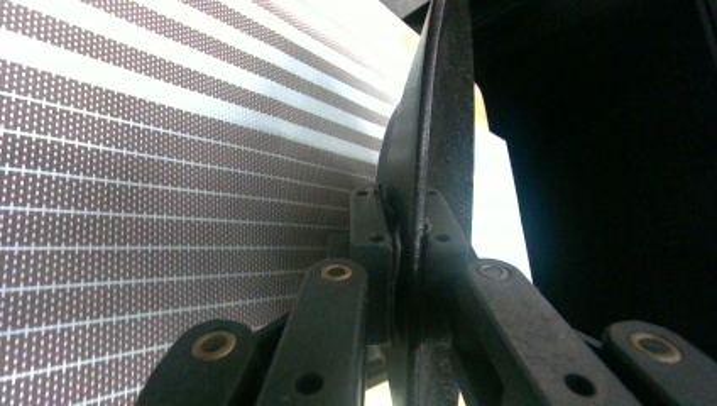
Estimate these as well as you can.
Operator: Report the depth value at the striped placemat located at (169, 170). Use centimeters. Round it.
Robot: 16 cm.
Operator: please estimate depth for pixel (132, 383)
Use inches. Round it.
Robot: 5 in.
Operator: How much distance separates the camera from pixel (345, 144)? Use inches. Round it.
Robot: 10 in.
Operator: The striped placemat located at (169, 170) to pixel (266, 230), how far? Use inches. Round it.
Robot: 2 in.
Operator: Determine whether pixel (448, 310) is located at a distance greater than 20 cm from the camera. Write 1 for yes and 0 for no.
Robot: 0
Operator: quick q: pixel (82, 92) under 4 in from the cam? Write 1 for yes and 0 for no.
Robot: 0
